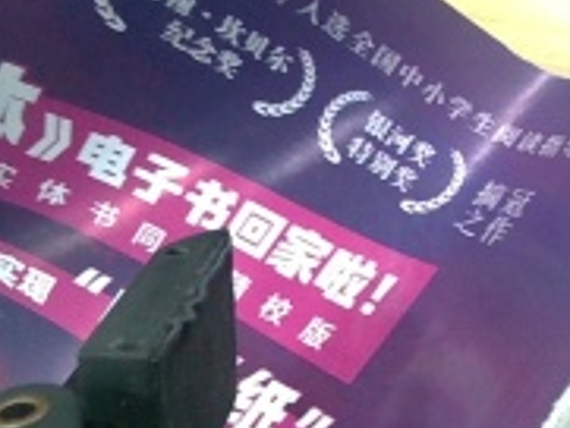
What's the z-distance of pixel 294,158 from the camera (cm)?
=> 14.1 cm.
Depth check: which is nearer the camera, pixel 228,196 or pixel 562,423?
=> Pixel 562,423.
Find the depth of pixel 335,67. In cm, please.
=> 14.0 cm.
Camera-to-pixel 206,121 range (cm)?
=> 13.9 cm.
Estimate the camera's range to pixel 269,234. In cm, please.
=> 13.7 cm.
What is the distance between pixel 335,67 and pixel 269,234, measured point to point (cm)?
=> 3.7 cm.
